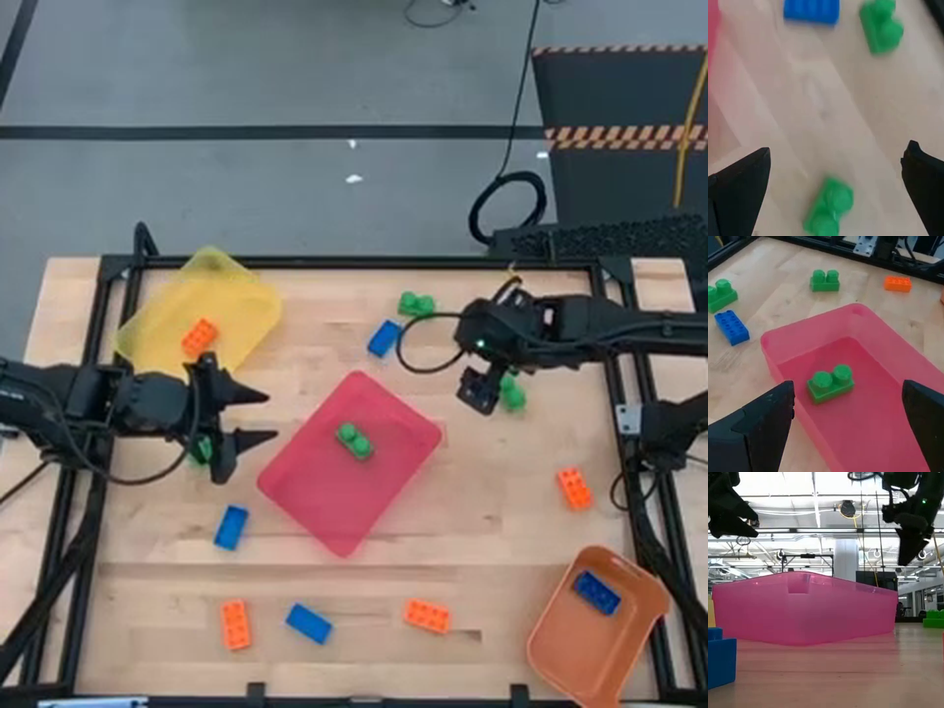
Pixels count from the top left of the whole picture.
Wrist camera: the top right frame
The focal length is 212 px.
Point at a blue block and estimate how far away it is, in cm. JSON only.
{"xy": [812, 10], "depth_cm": 23.7}
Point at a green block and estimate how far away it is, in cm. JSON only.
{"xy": [828, 206], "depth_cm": 21.7}
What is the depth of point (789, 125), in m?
0.243
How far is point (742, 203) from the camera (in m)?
0.075
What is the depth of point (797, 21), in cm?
25.0
